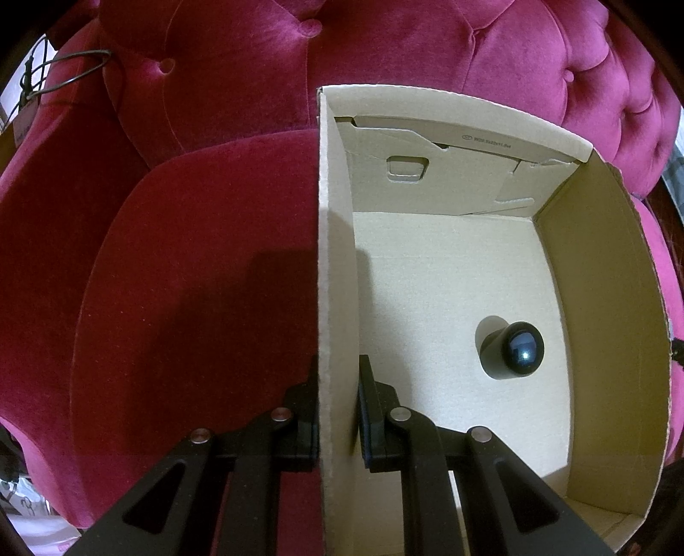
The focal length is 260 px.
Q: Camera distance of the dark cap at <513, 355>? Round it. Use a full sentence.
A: From the lens, the dark cap at <513, 355> is about 14cm away.
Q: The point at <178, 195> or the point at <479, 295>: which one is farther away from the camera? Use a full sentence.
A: Of the point at <178, 195> and the point at <479, 295>, the one sitting further away is the point at <178, 195>.
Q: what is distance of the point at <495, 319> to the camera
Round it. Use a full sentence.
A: The depth of the point at <495, 319> is 18cm.
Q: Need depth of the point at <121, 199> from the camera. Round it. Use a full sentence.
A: The point at <121, 199> is at a depth of 26cm.
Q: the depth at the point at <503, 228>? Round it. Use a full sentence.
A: The estimated depth of the point at <503, 228> from the camera is 21cm.
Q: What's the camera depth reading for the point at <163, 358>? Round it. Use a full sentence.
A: From the viewpoint of this photo, the point at <163, 358> is 18cm away.
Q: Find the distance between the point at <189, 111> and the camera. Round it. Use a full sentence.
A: The range from the camera to the point at <189, 111> is 24cm.
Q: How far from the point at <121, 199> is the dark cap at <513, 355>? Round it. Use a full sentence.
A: The distance from the dark cap at <513, 355> to the point at <121, 199> is 47cm.
